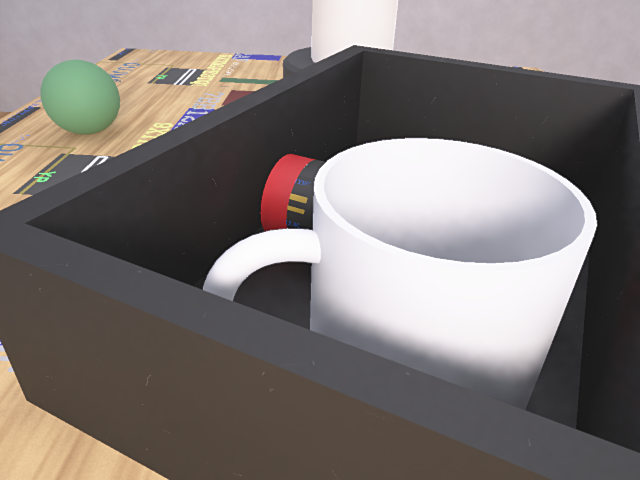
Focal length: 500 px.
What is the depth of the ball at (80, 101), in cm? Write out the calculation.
True span: about 5.4 cm
Opposite edges: (80, 60), (80, 133)
Span in pixels = 133 - 60 = 73 px
Depth = focal length * true span / span in pixels = 500 * 5.4 / 73 = 37.0 cm
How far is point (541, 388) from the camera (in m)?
0.198
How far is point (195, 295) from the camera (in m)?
0.127
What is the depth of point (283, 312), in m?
0.230
